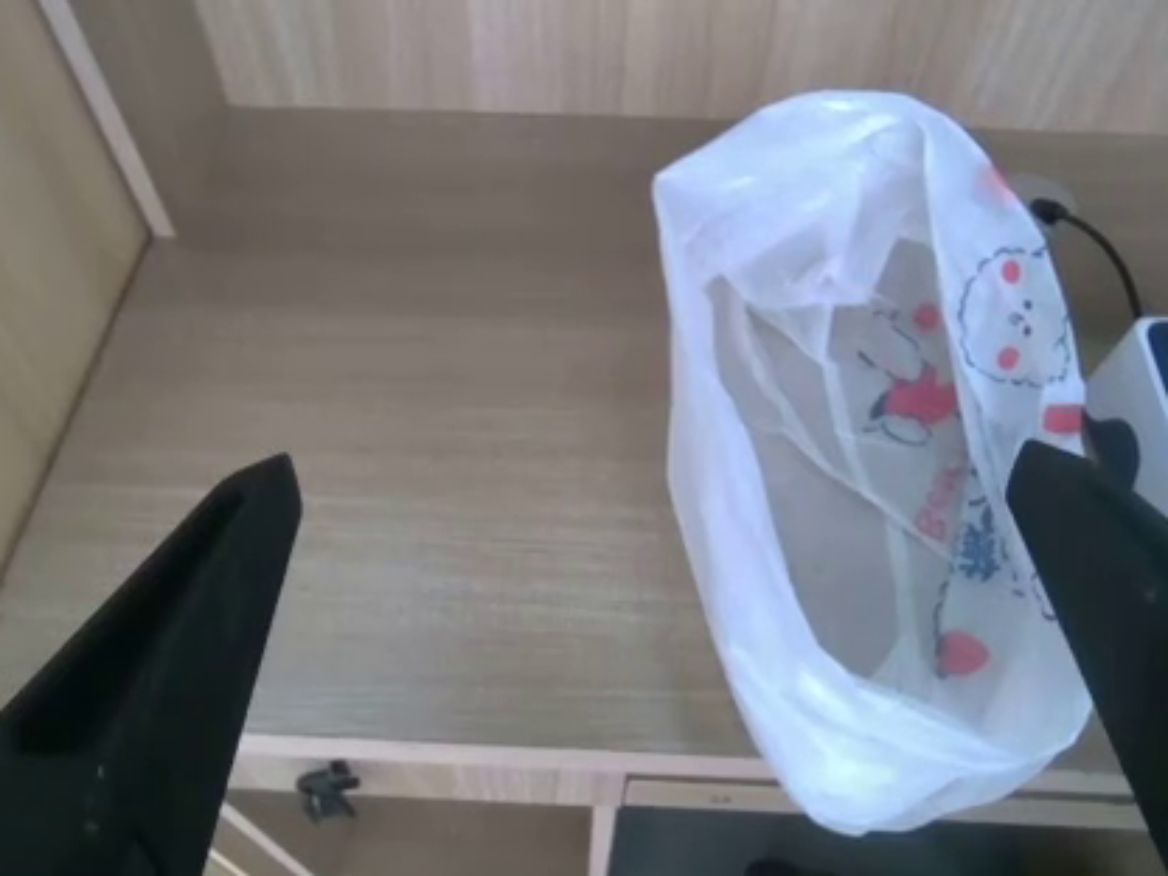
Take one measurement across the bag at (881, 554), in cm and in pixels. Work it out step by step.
True size ≈ 33.8 cm
Edges: (858, 94), (895, 829)
Size in pixels = √((895 - 858)² + (829 - 94)²) = 736 px
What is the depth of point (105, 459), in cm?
48.3
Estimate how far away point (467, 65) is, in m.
0.612
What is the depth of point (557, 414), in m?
0.500
